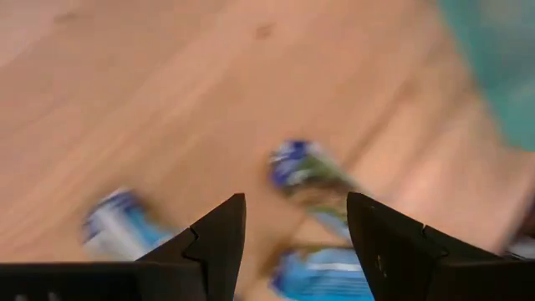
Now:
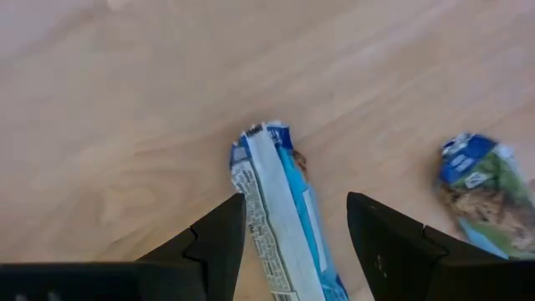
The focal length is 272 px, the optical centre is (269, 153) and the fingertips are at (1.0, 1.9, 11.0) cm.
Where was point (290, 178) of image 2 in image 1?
[146, 235]
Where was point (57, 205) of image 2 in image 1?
out of view
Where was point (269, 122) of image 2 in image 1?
[115, 191]
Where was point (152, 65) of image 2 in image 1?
out of view
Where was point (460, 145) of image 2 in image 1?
[288, 151]
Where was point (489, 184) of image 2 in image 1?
[312, 175]
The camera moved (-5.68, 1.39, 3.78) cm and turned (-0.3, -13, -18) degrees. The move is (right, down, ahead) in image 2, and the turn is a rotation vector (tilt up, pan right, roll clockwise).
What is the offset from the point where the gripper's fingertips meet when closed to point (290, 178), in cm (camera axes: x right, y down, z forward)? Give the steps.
In image 1: (146, 235)
Lens distortion: small
Corrected for the turn = (146, 235) rotated by (0.3, 13, 18) degrees = (197, 198)
Disparity in x = 197 - 290 = -93 px
Pixels from centre = 197 - 269 = -72 px
Depth = (focal length * move right - pixels from centre * move ahead) / disparity = (272 * (-5.68) - (-72) * 3.78) / (-93) = (-1544.96 - (-272.16)) / (-93) = -1272.8 / (-93) = 13.7 cm
Right of the camera = (x - centre x) * depth / focal length = (290 - 269) * 13.7 / 272 = 1.1 cm
Down from the camera = (y - centre y) * depth / focal length = (178 - 153) * 13.7 / 272 = 1.3 cm
Offset = (right, down, depth) - fingertips = (1.1, 1.3, 13.7) - (1.0, 1.9, 11.0) = (0.1, -0.6, 2.7) cm
Would the fingertips close on that exact spot? no
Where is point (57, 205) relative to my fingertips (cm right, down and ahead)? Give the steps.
In image 1: out of view, so can't triangulate
Estimated depth ~ 14.3 cm
Right of the camera ~ -11.4 cm
Down from the camera ~ 2.8 cm
Offset = (right, down, depth) - fingertips = (-11.4, 2.8, 14.3) - (1.0, 1.9, 11.0) = (-12.4, 0.9, 3.3) cm
Would the fingertips close on that exact spot? no
